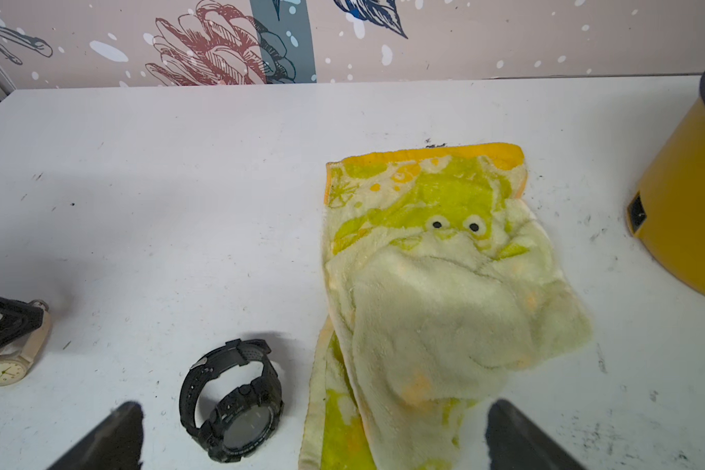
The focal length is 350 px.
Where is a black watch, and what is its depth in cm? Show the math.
Location: (240, 425)
Opposite edges: (205, 355), (263, 442)
Span in pixels = sqrt((263 - 205)**2 + (442 - 355)**2) = 105 px
Physical span ~ 7.6 cm
Depth = focal length * physical span / span in pixels = 350 * 7.6 / 105 = 25.3 cm
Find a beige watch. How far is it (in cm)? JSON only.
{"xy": [0, 369], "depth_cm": 29.7}
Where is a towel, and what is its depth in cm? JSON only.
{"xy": [453, 303], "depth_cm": 28.6}
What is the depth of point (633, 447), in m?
0.229
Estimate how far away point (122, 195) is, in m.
0.446
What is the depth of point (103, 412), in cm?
28.5
